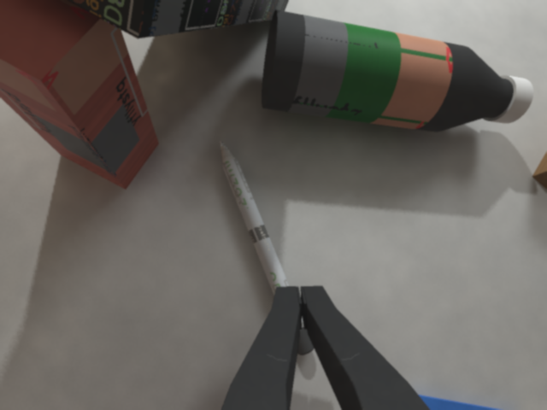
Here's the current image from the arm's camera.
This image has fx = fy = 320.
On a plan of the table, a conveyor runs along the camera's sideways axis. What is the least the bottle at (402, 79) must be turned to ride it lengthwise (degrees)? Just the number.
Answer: 2
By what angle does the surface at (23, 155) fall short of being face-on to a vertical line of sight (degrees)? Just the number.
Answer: 0
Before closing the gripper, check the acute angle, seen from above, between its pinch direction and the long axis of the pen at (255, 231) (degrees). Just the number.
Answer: 68
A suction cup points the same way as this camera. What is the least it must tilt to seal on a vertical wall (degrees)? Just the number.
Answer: 70
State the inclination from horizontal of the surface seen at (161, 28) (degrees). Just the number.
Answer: 90
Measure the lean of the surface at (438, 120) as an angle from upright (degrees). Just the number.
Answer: 9
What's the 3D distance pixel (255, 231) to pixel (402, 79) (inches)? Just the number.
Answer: 5
